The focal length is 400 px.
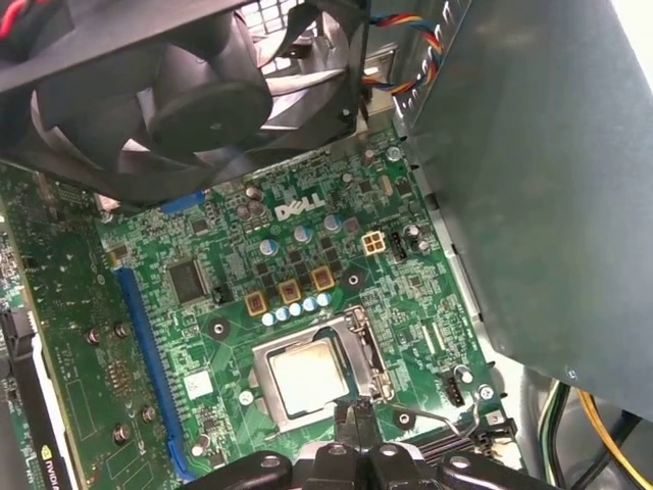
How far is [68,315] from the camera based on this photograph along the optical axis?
0.16 m

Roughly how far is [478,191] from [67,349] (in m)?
0.17

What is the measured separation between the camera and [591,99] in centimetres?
8.9

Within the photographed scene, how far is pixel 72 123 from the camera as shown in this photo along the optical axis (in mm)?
111

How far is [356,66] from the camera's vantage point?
0.388 ft

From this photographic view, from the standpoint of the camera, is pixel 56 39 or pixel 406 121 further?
pixel 406 121

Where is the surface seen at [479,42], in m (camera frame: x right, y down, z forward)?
(0.048, -0.065, 0.125)

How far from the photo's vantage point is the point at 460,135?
0.16 metres

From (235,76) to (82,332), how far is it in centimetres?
12.3

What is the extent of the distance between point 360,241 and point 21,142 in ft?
0.50

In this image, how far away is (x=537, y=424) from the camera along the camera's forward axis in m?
0.21

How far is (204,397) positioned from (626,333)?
7.36 inches

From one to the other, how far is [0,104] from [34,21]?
0.059ft

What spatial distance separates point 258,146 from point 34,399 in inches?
4.90

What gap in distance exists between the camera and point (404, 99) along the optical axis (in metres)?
0.21

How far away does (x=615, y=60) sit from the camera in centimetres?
7.9

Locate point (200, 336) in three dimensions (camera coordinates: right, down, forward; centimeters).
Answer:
(-6.7, 4.6, 21.4)

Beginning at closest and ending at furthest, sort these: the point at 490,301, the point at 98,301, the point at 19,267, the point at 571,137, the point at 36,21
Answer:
the point at 36,21 < the point at 571,137 < the point at 19,267 < the point at 98,301 < the point at 490,301

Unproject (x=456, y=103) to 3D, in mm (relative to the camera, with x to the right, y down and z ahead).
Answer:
(51, -57, 156)

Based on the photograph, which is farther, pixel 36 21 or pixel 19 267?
pixel 19 267

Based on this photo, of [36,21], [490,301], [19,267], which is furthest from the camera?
[490,301]

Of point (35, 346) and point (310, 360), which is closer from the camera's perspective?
point (35, 346)

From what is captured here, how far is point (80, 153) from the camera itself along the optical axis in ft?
0.41
